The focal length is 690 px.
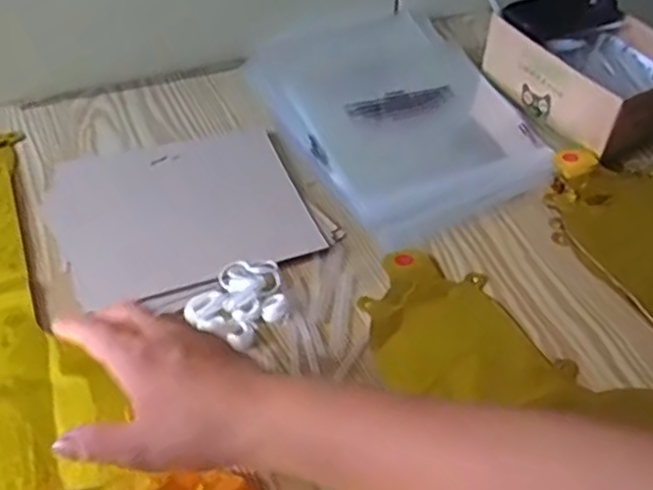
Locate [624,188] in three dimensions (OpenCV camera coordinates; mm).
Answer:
(276, -50, 632)

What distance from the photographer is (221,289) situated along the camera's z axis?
527 millimetres

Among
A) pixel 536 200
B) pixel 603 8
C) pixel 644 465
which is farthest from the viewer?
pixel 603 8

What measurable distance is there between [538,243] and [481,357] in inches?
5.22

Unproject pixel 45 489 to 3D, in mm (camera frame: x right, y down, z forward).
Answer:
(-169, 149, 414)

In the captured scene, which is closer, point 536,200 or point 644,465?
point 644,465

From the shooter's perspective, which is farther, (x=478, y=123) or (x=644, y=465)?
(x=478, y=123)

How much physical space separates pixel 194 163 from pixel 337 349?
25.6 centimetres

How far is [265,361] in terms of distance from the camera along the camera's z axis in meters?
0.496

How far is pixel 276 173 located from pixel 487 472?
1.425 feet

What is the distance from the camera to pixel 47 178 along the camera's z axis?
2.093ft

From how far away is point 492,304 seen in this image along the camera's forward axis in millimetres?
531

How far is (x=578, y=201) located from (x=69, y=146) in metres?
0.475

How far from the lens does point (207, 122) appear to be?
2.299 feet

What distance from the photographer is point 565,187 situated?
63.3 centimetres

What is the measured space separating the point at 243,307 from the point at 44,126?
0.309m

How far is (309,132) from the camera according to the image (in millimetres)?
675

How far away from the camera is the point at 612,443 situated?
0.901 ft

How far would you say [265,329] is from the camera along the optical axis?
0.510m

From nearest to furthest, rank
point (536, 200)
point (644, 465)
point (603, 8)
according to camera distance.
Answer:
point (644, 465) → point (536, 200) → point (603, 8)

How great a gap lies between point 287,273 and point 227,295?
0.180 ft

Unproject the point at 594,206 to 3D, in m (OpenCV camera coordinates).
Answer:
(0.246, -0.033, 0.622)
